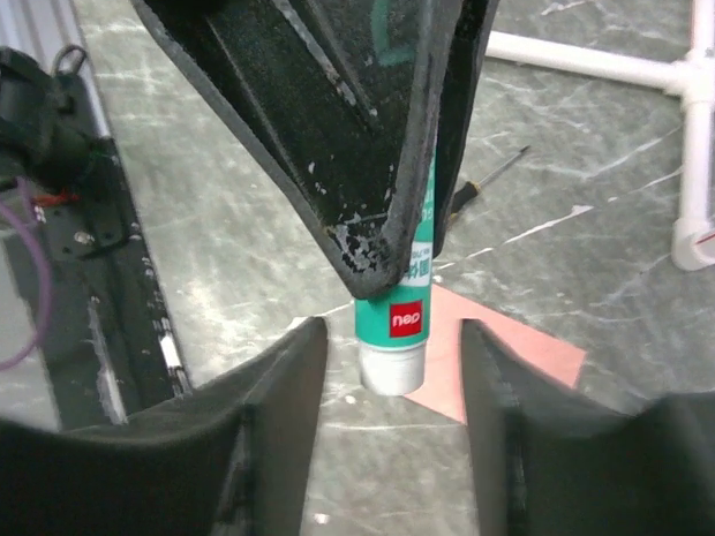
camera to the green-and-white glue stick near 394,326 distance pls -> 12.2 centimetres
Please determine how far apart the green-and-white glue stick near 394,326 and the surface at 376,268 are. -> 1.8 centimetres
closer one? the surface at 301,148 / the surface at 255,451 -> the surface at 255,451
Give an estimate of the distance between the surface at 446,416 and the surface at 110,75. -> 50.2 centimetres
